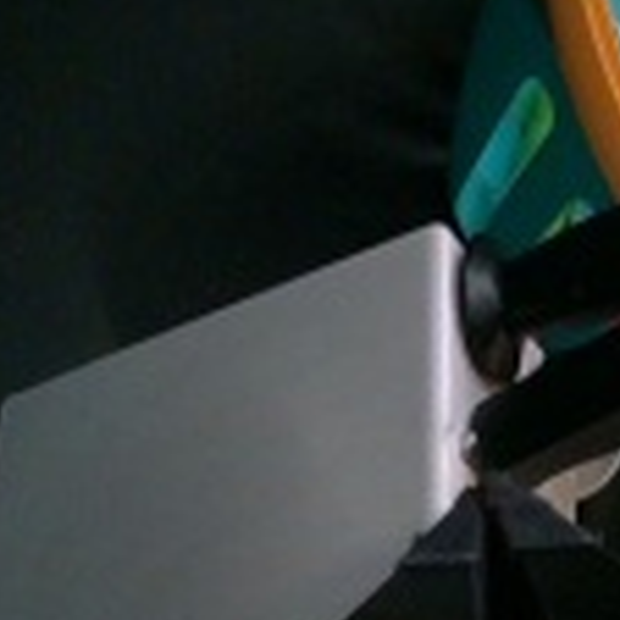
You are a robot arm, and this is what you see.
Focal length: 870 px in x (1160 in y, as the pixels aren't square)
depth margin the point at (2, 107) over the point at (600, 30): 9.5 centimetres
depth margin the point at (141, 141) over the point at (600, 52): 11.3 centimetres
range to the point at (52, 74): 33.9 centimetres
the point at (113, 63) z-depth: 35.0 centimetres
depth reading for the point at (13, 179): 31.9 centimetres
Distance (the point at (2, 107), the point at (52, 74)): 2.1 centimetres
